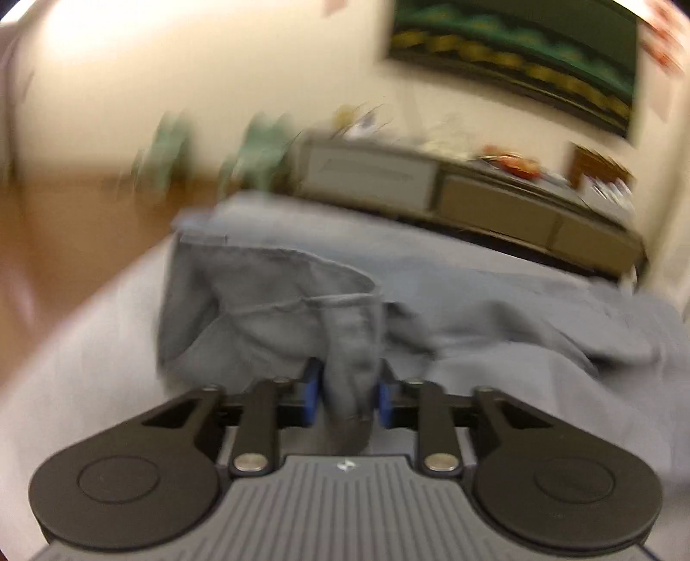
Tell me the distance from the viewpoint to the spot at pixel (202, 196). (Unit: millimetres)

1803 mm

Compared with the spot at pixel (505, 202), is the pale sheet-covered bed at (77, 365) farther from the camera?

no

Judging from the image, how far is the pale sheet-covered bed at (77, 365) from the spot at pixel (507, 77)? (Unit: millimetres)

1798 mm

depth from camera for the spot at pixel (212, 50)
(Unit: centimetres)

153.0 cm

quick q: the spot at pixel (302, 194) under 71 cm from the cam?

no

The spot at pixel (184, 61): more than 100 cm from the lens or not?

yes

